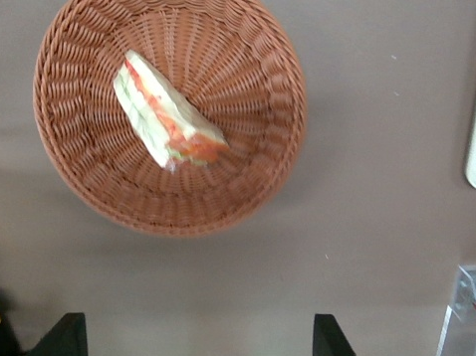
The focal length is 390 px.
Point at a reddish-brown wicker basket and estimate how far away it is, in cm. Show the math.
Pixel: (196, 24)
Edges: (34, 99), (305, 99)
Size in the image = 305 − 34 = 271 px
True size ≈ 28.8 cm
Depth = focal length × true size / size in the image = 390 × 28.8 / 271 = 41.4 cm
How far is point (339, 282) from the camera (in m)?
0.57
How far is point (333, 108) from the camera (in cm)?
46.8
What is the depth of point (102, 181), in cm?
47.0
